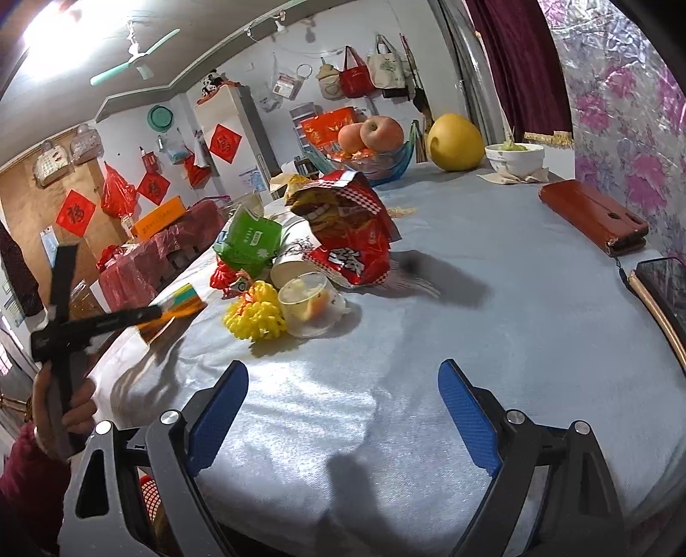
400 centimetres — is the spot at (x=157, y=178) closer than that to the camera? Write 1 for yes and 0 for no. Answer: 1
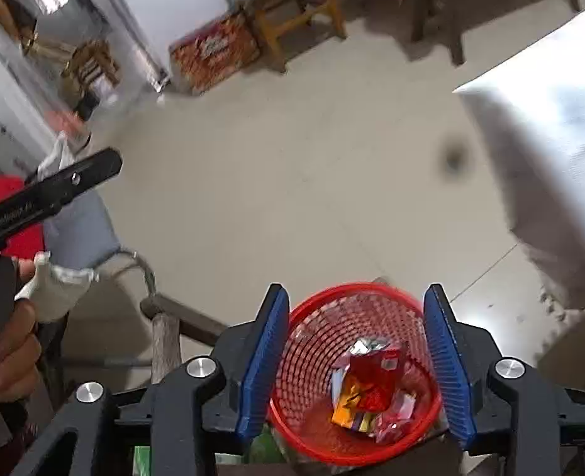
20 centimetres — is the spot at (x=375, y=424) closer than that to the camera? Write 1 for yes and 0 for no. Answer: 0
